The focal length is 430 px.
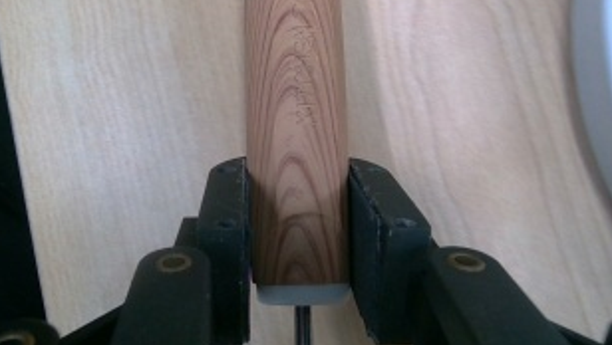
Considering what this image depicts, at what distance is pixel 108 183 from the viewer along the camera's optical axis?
0.12 m

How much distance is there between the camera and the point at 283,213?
0.09 meters

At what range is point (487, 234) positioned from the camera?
108 millimetres

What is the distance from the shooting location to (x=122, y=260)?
11.6 cm

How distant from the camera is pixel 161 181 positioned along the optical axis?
11.7cm

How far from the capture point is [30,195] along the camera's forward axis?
0.395 ft

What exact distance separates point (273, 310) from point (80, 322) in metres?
0.06

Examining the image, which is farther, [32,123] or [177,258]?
[32,123]

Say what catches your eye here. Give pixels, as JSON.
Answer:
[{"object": "wooden handle", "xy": [297, 94]}]

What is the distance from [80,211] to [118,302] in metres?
0.03

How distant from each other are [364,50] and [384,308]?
6.7 cm

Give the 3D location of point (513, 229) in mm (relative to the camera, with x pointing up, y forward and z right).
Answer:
(-14, 108, 50)

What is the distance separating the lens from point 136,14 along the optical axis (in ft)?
0.40

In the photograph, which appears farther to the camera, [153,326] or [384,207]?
[384,207]

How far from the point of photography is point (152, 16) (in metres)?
0.12

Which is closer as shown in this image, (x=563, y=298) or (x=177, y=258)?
(x=177, y=258)

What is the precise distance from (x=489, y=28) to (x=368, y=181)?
0.184 ft

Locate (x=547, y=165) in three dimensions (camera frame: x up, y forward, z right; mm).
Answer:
(2, 109, 58)
